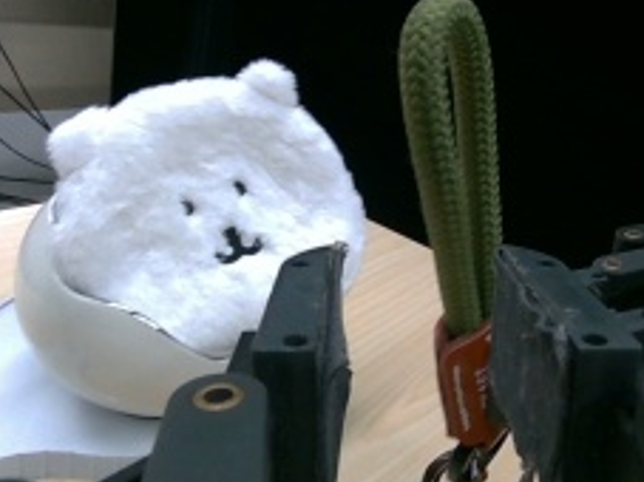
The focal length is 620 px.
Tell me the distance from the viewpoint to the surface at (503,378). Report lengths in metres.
0.095 metres
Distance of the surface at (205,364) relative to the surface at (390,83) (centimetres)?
105.3 centimetres
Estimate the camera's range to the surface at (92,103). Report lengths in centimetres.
181.2 centimetres
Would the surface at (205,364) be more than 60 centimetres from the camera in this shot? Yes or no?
no
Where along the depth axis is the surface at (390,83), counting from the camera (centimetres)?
123.3 centimetres
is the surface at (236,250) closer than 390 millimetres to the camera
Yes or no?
yes
